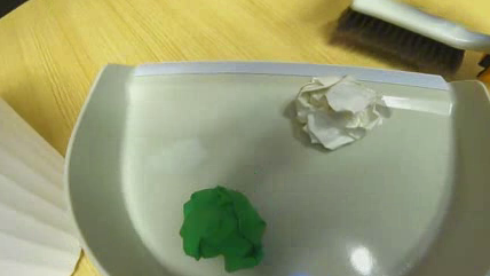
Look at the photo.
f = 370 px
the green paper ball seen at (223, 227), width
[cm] ~4 centimetres
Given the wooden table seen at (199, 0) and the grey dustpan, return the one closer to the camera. the grey dustpan
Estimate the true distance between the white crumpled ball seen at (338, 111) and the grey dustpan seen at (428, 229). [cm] ~7 centimetres
